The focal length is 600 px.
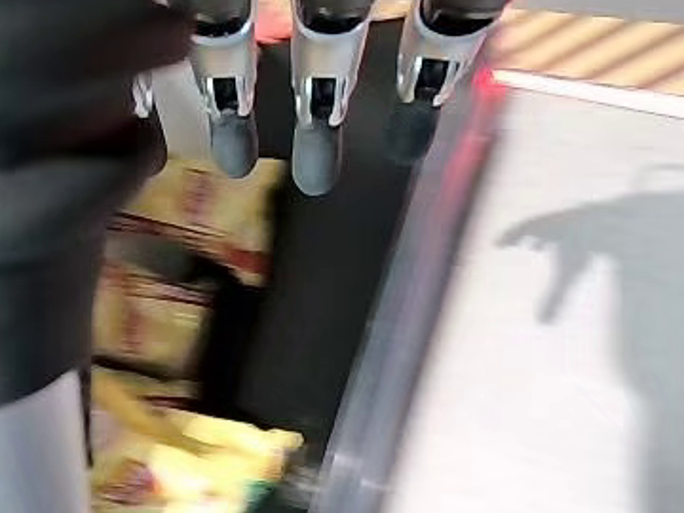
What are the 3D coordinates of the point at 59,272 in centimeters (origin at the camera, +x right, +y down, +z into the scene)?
(-2.8, 0.1, 5.6)

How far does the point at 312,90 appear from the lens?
0.18 m

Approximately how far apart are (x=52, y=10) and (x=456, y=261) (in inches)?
24.14

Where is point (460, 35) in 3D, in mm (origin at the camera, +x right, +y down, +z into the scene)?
(25, -49, 148)

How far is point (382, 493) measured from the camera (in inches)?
22.67

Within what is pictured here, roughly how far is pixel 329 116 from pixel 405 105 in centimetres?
2.3

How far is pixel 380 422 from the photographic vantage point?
0.59 m

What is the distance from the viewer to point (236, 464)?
586 millimetres

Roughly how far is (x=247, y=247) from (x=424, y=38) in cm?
58.3

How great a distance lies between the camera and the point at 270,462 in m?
0.61

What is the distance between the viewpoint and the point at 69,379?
0.06 meters

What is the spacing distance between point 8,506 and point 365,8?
132 millimetres

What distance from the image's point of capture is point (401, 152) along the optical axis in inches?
7.76

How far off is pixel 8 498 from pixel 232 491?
0.57 meters

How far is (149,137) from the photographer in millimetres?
60

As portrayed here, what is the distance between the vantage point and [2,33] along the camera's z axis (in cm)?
4.2

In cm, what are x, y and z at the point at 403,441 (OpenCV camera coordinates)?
(5.9, 18.0, 58.9)

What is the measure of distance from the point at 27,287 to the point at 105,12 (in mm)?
26
